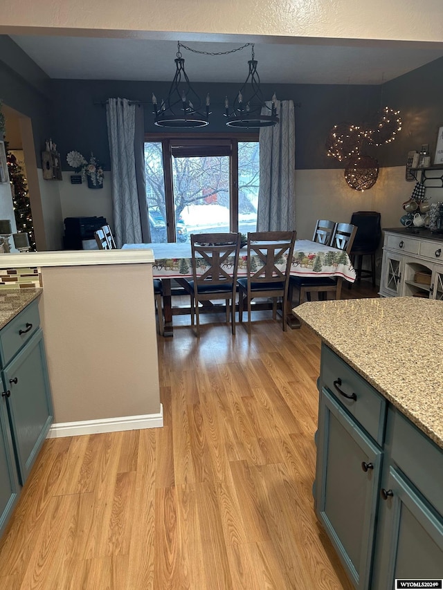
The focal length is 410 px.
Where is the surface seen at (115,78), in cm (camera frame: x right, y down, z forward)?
(-133, -271, 515)

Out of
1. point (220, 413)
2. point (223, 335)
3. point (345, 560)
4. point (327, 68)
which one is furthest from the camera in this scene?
point (327, 68)

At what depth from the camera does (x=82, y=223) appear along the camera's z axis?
4973 millimetres

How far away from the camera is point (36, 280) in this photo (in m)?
2.17

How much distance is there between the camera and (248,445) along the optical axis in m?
2.30

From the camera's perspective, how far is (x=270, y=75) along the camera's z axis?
206 inches

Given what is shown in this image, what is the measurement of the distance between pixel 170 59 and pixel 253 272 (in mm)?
2606

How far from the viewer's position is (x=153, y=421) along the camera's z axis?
2.48 meters

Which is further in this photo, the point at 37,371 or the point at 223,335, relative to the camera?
the point at 223,335

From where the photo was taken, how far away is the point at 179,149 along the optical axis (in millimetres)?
5539

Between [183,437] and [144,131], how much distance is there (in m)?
4.25

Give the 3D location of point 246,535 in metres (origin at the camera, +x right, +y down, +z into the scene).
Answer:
(0.10, 1.00, 1.71)

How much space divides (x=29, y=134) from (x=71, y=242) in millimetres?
1300

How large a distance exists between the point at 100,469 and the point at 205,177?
4392 millimetres

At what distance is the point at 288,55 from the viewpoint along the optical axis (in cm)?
450

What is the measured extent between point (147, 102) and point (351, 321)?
4.74 m

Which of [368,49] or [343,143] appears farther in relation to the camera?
[343,143]

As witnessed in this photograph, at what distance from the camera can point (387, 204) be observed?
5.68 m

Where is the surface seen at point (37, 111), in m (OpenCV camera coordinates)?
(-2.04, -2.02, 4.54)

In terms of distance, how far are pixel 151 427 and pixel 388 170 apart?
4.88m

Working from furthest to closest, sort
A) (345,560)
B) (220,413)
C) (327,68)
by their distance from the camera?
(327,68) > (220,413) > (345,560)

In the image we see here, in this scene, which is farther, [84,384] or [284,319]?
[284,319]

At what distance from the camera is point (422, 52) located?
4.45m
